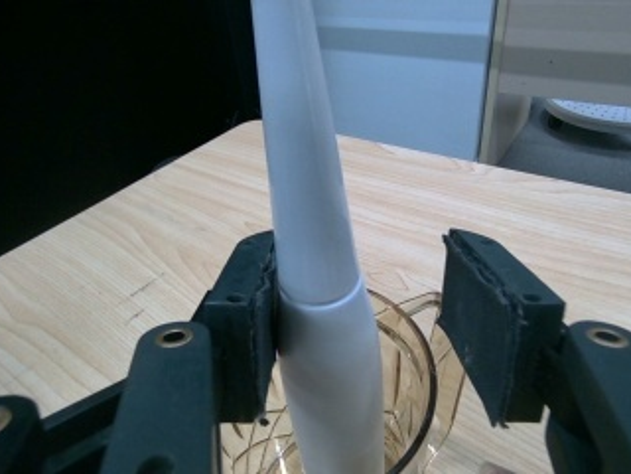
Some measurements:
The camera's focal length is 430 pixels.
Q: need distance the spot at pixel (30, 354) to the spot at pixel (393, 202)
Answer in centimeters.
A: About 28.4 centimeters apart.
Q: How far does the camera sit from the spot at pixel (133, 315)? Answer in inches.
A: Estimated at 11.5 inches.
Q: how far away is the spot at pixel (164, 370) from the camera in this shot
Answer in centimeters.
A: That's 6.1 centimeters.
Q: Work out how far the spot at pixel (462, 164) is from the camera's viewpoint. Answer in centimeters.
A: Roughly 40.1 centimeters from the viewpoint.
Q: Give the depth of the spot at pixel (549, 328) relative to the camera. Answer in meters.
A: It's roughly 0.072 meters from the lens.
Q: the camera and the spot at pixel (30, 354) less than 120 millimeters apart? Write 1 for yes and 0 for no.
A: 0
